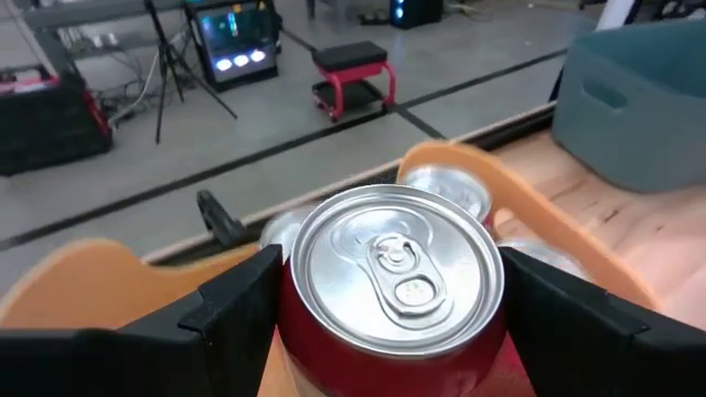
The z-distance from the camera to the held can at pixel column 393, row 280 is 8.6 cm.
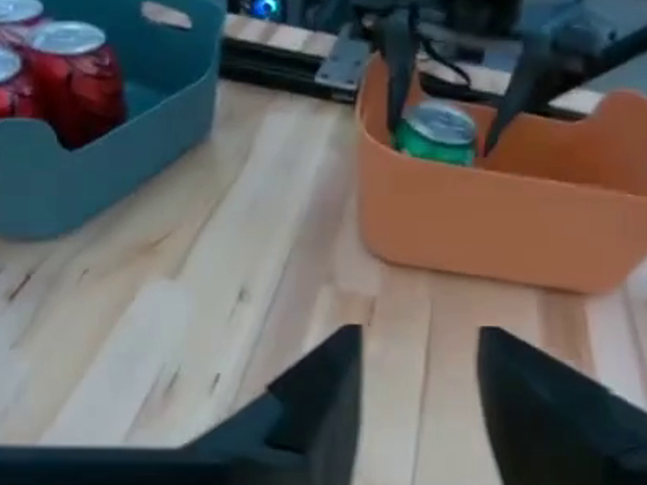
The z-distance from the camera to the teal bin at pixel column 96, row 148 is 41.9 cm.
